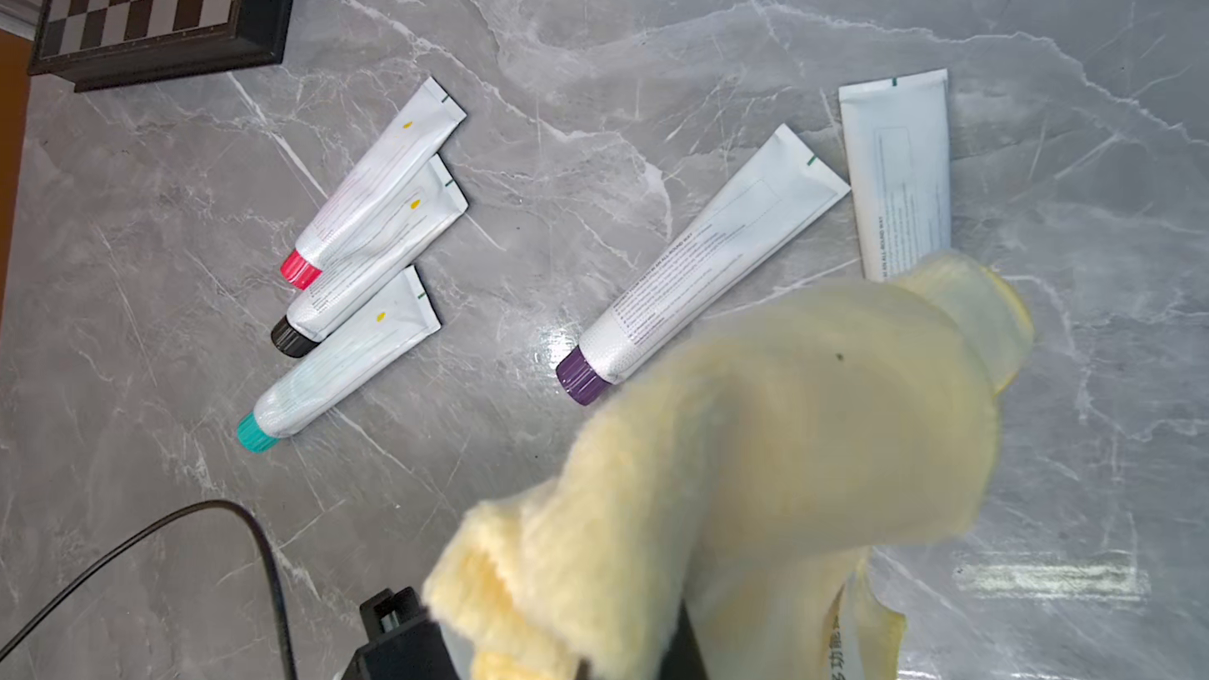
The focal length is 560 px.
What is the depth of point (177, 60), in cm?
49.4
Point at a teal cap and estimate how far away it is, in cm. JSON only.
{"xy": [251, 435], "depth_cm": 38.0}
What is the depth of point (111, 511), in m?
0.472
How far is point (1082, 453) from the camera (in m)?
0.233
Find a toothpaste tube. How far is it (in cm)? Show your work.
Pixel: (395, 321)
Opposite edges: (237, 434), (426, 295)
Size in the image = sqrt((426 - 237)^2 + (434 - 295)^2) = 235 px
Real size ≈ 16.0 cm
Distance = focal length * real size / size in the image = 560 * 16.0 / 235 = 38.1 cm
